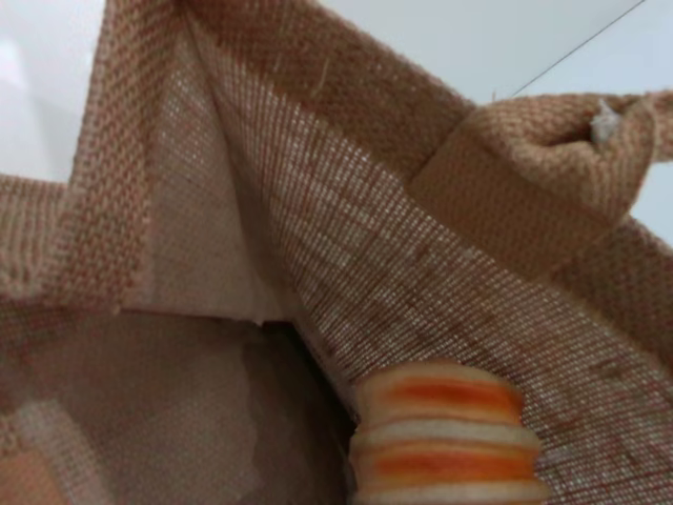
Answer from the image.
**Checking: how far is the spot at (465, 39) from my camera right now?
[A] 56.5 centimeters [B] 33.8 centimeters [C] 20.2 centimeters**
[A] 56.5 centimeters

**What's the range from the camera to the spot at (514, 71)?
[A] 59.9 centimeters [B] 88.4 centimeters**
[A] 59.9 centimeters

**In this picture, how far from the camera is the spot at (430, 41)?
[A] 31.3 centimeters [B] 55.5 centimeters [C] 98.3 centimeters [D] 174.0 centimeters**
[B] 55.5 centimeters

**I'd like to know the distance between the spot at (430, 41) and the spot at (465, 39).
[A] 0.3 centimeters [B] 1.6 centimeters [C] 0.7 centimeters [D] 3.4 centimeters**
[D] 3.4 centimeters

